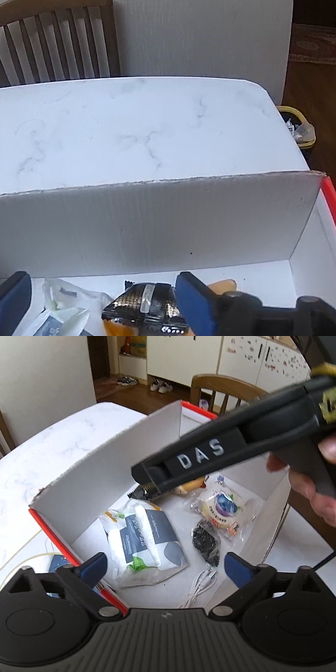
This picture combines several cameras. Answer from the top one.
[INFO] foreground pick, the surface at x=50, y=267 vs the dark foil packet at x=147, y=310: The dark foil packet at x=147, y=310.
[INFO] viewer distance to the surface at x=306, y=123: 119.5 cm.
[INFO] 3D distance between the dark foil packet at x=147, y=310 and the surface at x=149, y=150: 22.7 cm.
[INFO] depth difference (the surface at x=267, y=44 farther than the surface at x=266, y=315): 105.9 cm.
[INFO] camera range to the surface at x=170, y=110: 46.6 cm.
[INFO] the surface at x=149, y=150 distance from viewpoint: 41.1 cm.
[INFO] the surface at x=258, y=206 depth value: 24.0 cm.
